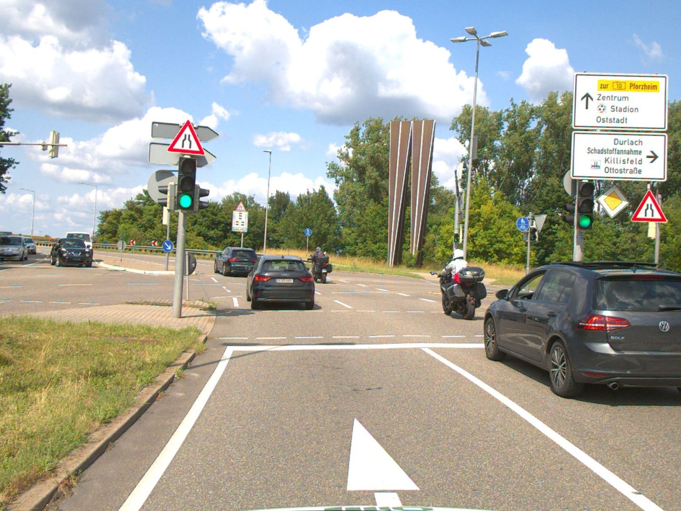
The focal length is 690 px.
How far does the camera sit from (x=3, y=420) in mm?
5555

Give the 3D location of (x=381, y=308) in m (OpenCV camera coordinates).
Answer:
(1.17, 1.45, 19.69)

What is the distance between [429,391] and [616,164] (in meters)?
10.9

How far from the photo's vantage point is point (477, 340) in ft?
41.2

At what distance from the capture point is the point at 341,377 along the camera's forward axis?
28.6 feet

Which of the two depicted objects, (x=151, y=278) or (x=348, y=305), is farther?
(x=151, y=278)

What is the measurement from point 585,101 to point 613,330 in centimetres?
1119

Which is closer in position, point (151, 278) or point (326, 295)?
point (326, 295)

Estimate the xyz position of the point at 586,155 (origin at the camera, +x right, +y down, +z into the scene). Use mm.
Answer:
(5953, -2307, 16621)

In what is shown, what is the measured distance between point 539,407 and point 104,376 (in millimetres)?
4731

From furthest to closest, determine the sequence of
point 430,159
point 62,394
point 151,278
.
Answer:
point 430,159
point 151,278
point 62,394

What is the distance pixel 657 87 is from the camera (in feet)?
54.1

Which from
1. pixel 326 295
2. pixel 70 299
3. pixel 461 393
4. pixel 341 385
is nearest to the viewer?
pixel 461 393

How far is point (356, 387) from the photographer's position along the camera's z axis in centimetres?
803

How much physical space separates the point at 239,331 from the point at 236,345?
2.10 metres

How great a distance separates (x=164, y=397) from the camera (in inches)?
294

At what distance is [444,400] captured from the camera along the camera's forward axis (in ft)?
23.9

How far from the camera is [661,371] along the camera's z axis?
685 cm

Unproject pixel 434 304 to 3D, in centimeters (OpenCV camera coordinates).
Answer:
(297, 147, 2168)

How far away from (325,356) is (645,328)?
4.94 m

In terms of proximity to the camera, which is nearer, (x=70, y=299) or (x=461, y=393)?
(x=461, y=393)

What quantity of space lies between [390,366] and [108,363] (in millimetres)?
3765

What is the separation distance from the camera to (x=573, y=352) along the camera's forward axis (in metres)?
7.47
